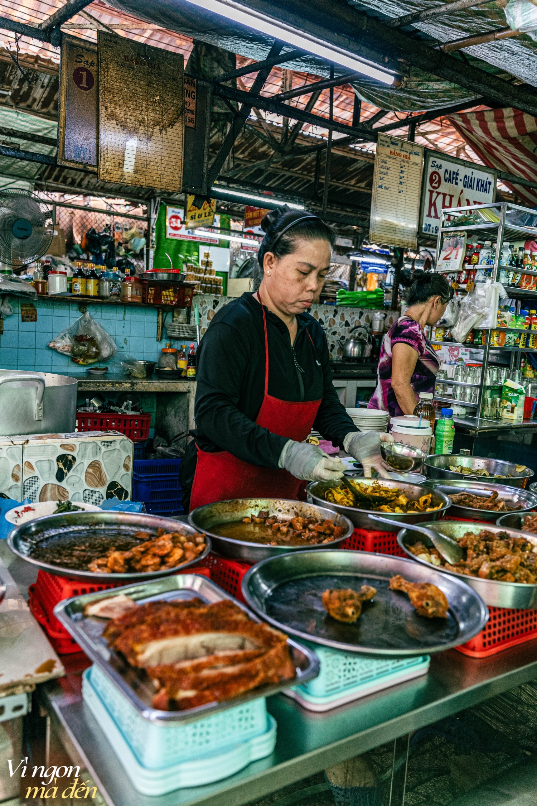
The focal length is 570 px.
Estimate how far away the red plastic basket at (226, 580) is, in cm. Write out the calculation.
Edges: (210, 551), (246, 603)
Actual span ≈ 16.6 cm
Apparent span = √((246 − 210)² + (603 − 551)²) = 63 px
Depth = focal length × actual span ÷ apparent span = 570 × 16.6 ÷ 63 = 150.2 cm
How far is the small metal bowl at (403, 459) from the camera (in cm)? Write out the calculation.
Edges: (380, 445), (425, 458)
Actual span ≈ 19.6 cm
Apparent span = √((425 − 380)² + (458 − 445)²) = 47 px
Depth = focal length × actual span ÷ apparent span = 570 × 19.6 ÷ 47 = 237.7 cm
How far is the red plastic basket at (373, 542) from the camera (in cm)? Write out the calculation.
Edges: (339, 546), (407, 555)
Actual span ≈ 20.8 cm
Apparent span = √((407 − 339)² + (555 − 546)²) = 69 px
Depth = focal length × actual span ÷ apparent span = 570 × 20.8 ÷ 69 = 171.8 cm
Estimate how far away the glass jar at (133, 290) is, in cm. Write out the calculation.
Edges: (132, 277), (132, 302)
Actual span ≈ 25.5 cm
Apparent span = 302 − 277 = 25 px
Depth = focal length × actual span ÷ apparent span = 570 × 25.5 ÷ 25 = 581.4 cm
